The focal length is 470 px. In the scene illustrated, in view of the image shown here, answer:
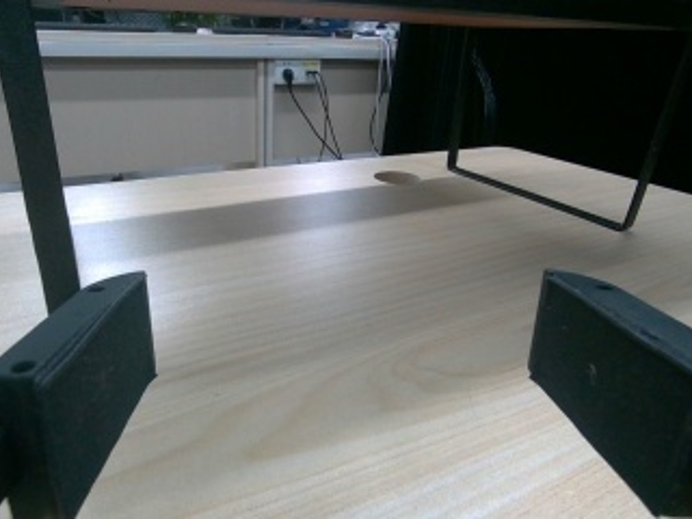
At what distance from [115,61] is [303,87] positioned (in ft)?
1.91

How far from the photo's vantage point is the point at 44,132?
177 mm

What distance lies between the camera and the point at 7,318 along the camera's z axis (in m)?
0.26

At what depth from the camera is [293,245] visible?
0.40m

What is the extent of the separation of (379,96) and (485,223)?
4.440 feet

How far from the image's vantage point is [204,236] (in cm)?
39.9

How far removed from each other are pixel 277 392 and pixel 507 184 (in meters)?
0.47

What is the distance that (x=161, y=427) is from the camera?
196 millimetres

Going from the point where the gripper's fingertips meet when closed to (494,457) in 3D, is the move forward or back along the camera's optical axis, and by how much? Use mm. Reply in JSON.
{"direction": "forward", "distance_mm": 87}

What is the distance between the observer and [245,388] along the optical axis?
8.83 inches

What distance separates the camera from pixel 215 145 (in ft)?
4.75

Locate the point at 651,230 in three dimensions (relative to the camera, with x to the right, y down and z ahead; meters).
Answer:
(0.301, -0.029, 0.490)

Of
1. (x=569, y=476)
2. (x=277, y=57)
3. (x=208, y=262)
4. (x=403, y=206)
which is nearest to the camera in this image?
(x=569, y=476)

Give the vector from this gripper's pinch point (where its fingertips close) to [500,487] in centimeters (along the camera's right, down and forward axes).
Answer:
(5.9, 8.1, 7.3)

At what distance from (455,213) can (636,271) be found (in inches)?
6.64

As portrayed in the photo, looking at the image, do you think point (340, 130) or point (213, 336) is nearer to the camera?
point (213, 336)

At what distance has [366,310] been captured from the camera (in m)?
0.31

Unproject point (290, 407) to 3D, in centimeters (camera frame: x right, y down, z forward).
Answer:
(-2.6, 6.9, 21.5)

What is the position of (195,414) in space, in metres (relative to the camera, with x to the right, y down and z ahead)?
(-0.068, 0.070, 0.205)

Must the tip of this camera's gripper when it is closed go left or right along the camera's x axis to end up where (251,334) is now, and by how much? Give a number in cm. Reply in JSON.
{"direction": "left", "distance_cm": 5.5}

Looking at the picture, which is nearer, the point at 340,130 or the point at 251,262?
the point at 251,262

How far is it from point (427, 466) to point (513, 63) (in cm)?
121.1

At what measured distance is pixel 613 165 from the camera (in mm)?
1026

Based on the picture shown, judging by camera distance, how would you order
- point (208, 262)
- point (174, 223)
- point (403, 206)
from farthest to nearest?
point (403, 206) > point (174, 223) > point (208, 262)

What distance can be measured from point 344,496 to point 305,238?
26.0 centimetres

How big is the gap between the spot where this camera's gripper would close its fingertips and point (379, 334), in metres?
0.17

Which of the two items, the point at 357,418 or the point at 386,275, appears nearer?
the point at 357,418
